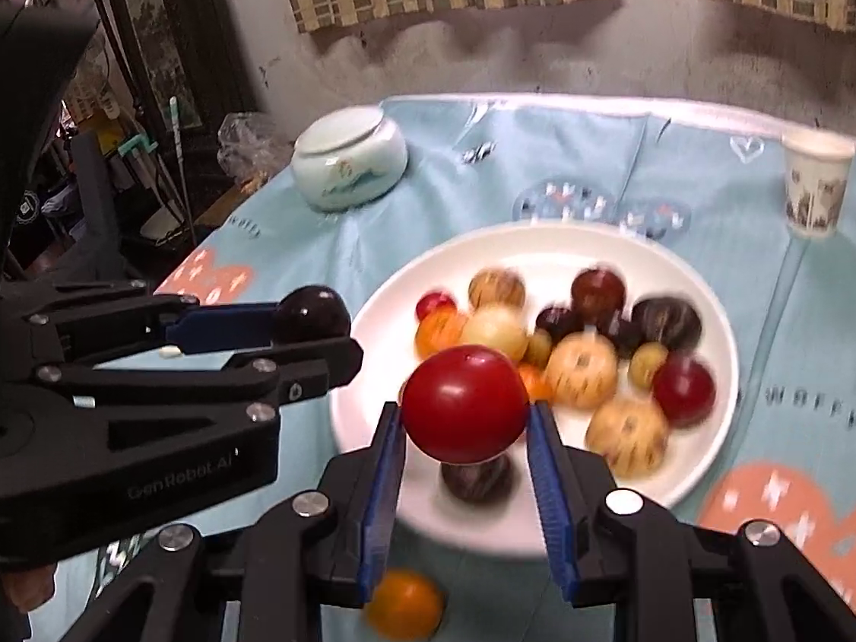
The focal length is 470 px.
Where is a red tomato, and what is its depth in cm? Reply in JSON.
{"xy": [464, 398], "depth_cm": 11.1}
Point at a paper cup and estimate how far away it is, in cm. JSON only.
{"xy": [815, 158], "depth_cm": 29.4}
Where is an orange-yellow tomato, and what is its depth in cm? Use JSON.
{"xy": [405, 608], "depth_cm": 18.9}
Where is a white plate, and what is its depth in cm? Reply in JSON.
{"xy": [549, 255], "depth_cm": 36.4}
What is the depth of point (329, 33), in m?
1.206
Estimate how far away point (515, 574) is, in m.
0.213
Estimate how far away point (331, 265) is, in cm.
43.1
